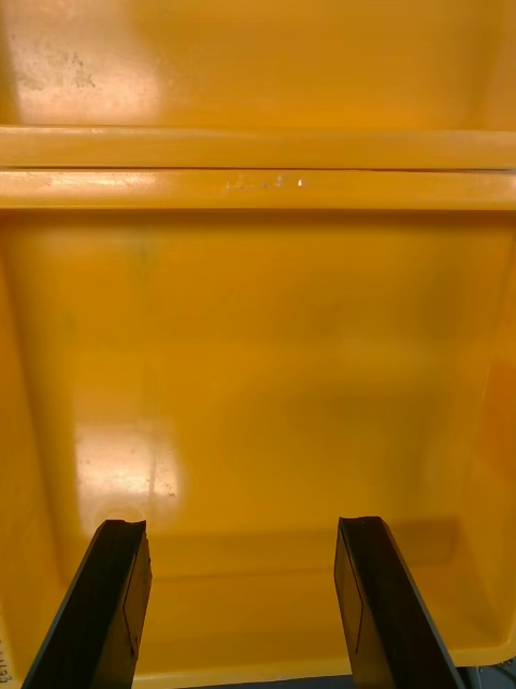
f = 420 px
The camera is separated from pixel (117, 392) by 27 centimetres.
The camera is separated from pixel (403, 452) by 30 centimetres.
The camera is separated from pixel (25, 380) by 26 centimetres.
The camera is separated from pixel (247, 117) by 22 centimetres.
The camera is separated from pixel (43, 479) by 28 centimetres.
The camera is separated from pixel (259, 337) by 26 centimetres.
